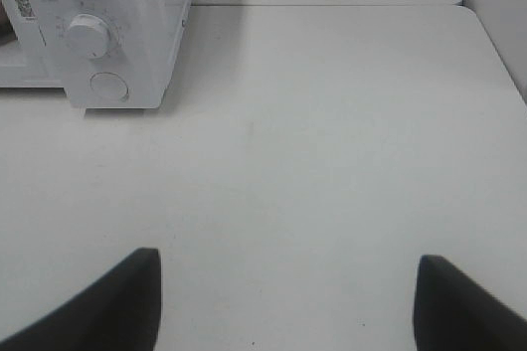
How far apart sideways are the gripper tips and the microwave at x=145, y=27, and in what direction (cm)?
left 13.1
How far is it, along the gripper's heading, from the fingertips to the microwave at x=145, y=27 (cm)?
38.3
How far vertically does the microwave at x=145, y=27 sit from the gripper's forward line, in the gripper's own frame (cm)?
up 1.9
